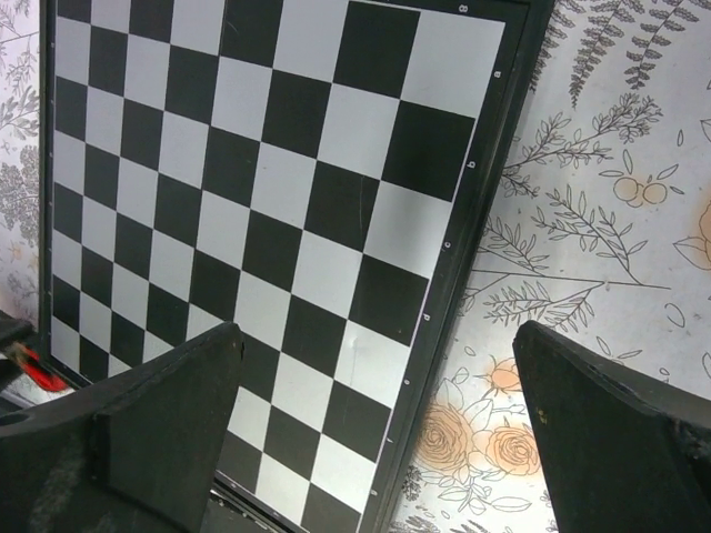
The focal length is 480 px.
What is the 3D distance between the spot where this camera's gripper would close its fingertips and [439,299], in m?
0.075

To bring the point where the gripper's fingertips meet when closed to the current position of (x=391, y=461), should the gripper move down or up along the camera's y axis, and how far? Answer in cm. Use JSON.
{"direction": "down", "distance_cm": 8.2}

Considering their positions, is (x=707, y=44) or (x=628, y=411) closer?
(x=628, y=411)

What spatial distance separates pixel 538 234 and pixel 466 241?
0.107 feet

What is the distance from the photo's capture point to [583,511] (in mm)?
96

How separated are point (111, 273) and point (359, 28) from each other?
9.32 inches

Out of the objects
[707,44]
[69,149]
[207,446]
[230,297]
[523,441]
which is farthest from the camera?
[69,149]

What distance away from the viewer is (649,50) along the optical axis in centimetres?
17.5

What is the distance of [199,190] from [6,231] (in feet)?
0.904

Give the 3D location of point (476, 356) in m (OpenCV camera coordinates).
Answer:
(0.059, 0.045, 0.233)

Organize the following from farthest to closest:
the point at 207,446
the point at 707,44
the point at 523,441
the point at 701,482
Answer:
1. the point at 523,441
2. the point at 707,44
3. the point at 207,446
4. the point at 701,482

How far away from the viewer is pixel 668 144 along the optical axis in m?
0.177

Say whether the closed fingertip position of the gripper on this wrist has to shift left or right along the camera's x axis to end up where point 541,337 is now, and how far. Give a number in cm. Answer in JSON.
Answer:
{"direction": "right", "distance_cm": 4.2}

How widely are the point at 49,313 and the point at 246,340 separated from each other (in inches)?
8.14

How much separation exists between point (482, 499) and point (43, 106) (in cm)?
37.5

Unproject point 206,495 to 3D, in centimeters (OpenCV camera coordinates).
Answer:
(-3.7, 5.7, 12.1)

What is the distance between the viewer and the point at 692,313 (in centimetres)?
18.3

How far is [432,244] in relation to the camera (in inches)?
8.44

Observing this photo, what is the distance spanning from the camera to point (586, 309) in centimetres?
20.3

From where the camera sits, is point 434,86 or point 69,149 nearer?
point 434,86

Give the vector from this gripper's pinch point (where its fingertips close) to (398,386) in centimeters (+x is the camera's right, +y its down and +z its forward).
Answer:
(1.4, 4.0, 9.0)

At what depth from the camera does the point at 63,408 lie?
0.271ft

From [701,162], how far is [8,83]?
0.474 meters

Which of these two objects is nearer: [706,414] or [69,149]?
[706,414]

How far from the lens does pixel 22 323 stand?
0.415 m

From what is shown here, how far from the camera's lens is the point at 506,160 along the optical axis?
0.662 ft

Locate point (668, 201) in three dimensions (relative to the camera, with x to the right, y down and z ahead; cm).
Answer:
(12.2, -2.5, 18.0)
